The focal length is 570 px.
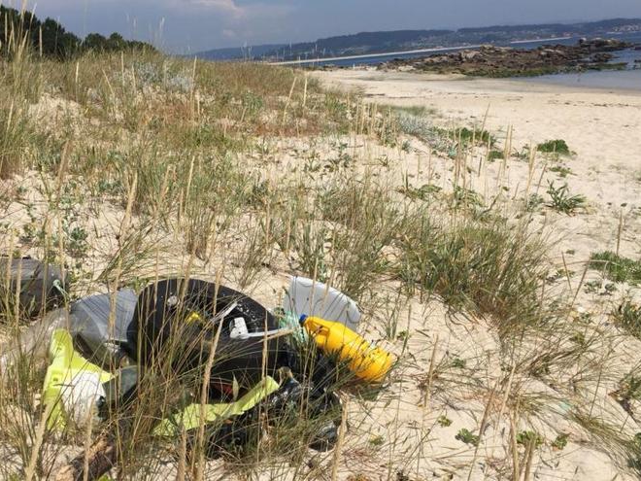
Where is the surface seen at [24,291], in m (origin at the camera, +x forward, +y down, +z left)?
(2.37, 0.22, 1.26)

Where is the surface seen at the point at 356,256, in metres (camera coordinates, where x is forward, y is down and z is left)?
(3.41, 0.09, -0.21)

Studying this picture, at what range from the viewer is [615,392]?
2.98 metres

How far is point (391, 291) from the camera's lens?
344 centimetres

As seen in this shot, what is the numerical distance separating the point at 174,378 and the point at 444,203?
4232mm

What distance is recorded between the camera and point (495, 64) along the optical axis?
138 feet

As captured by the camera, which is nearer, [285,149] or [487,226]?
[487,226]

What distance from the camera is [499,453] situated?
240 centimetres

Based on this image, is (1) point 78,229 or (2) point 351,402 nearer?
(2) point 351,402

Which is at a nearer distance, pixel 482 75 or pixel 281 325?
pixel 281 325

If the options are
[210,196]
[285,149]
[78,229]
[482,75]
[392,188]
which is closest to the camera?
[78,229]

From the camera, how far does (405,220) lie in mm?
4008

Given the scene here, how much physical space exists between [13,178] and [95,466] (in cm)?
278

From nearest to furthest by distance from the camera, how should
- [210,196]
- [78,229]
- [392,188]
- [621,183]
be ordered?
[78,229], [210,196], [392,188], [621,183]

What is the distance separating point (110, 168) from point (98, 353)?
2.43 meters

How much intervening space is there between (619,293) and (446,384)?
2.14 m

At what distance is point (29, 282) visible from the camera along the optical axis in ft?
7.69

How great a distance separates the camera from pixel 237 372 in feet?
6.78

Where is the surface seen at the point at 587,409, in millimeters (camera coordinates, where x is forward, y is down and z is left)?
(2780, 796, -1251)

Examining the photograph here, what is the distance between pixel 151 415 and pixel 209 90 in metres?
7.23

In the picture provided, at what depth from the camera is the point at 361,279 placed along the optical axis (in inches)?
128

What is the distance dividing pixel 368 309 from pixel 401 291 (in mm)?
370

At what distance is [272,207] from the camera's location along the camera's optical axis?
13.6 feet
